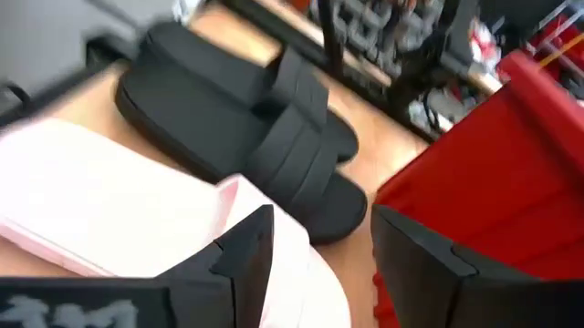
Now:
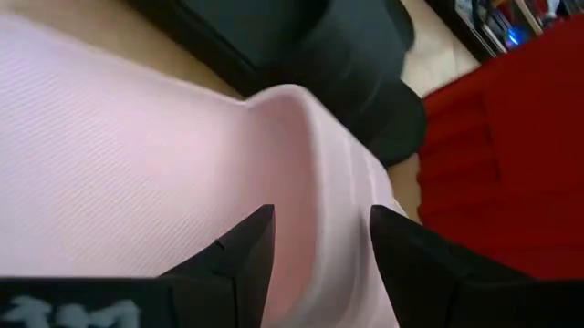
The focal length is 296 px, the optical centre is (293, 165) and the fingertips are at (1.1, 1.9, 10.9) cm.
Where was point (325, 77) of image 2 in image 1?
[268, 177]
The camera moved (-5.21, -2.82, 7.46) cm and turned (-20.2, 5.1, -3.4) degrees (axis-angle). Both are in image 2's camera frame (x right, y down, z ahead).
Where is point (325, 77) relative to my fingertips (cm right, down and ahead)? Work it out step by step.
In image 1: (268, 177)
Lens distortion: small
Without the rotation = (268, 177) rotated by (20.2, -5.1, 3.4) degrees = (241, 67)
Parallax in x = 241 - 325 = -84 px
Pixels from centre = 241 - 293 = -52 px
Depth = (focal length * move right - pixels from centre * move ahead) / parallax = (296 * (-5.21) - (-52) * 7.46) / (-84) = (-1542.16 - (-387.92)) / (-84) = -1154.24 / (-84) = 13.7 cm
Right of the camera = (x - centre x) * depth / focal length = (325 - 293) * 13.7 / 296 = 1.5 cm
Down from the camera = (y - centre y) * depth / focal length = (77 - 165) * 13.7 / 296 = -4.1 cm
Offset = (right, down, depth) - fingertips = (1.5, -4.1, 13.7) - (1.1, 1.9, 10.9) = (0.4, -6.0, 2.8) cm
If I closed now, would that point be between the fingertips? no
